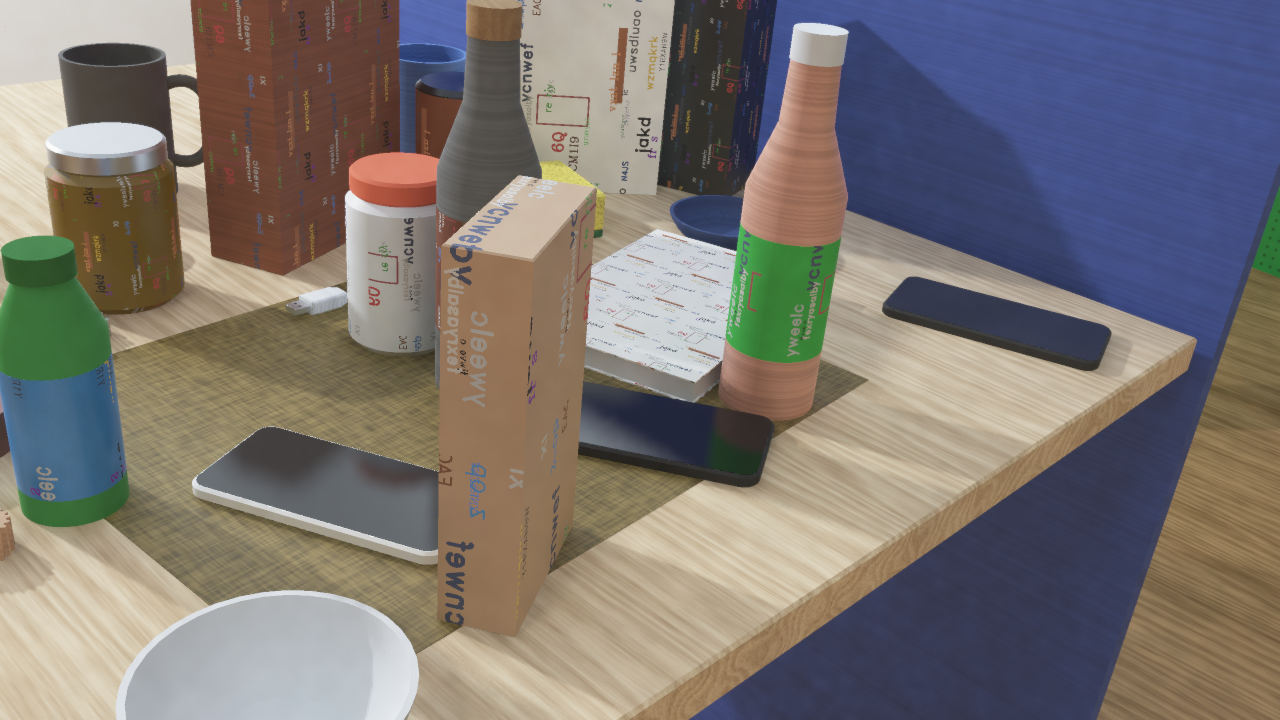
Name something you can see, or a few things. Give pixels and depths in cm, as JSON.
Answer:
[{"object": "phone", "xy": [673, 435], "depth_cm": 69.5}]

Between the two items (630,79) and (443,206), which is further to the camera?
(630,79)

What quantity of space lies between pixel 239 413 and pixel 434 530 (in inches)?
6.72

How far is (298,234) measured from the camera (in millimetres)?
870

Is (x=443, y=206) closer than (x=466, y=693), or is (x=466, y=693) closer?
(x=466, y=693)

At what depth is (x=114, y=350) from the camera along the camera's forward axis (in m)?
0.75

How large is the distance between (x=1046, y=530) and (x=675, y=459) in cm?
53.2

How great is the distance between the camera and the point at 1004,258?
1024 millimetres

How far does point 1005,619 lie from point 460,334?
80.9 cm

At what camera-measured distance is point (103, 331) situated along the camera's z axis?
0.56 m

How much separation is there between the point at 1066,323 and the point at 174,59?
2993 mm

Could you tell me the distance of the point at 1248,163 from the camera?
866mm

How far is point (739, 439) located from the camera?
2.288 feet

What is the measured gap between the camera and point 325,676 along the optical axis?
1.617 feet

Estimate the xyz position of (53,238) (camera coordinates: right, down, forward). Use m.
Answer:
(-0.270, -0.056, 0.554)

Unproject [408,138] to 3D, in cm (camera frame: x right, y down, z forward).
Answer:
(-20.2, -19.3, 104.9)

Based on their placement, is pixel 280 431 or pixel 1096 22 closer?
pixel 280 431

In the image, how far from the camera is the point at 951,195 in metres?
1.04
